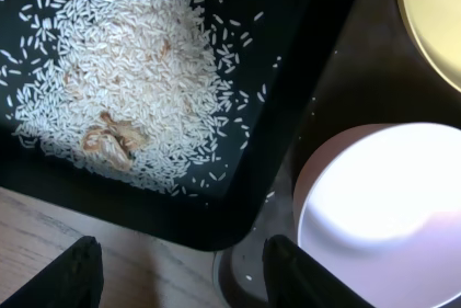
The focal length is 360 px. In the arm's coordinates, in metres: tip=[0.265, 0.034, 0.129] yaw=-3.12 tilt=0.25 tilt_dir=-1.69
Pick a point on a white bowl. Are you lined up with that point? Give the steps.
White bowl: pixel (402, 189)
Going straight down, the gripper lands at: (171, 136)
Error right in the image ≈ 0.159 m
Error up in the image ≈ -0.036 m
Image right, in the arm's axes = (cos(yaw), sin(yaw)) = (cos(-3.12), sin(-3.12)) = (-1.000, -0.022)
Image up, in the arm's axes = (-sin(yaw), cos(yaw)) = (0.022, -1.000)
Move = error right · image right + error up · image up = 0.159 · (-1.000, -0.022) + (-0.036) · (0.022, -1.000) = (-0.160, 0.033) m
Target = tip + move = (0.265, 0.034) + (-0.160, 0.033) = (0.105, 0.067) m
Distance to move = √((-0.160)² + 0.033²) = 0.163 m
Lined up (within 0.02 m)? 0.163 ≥ 0.02, so no
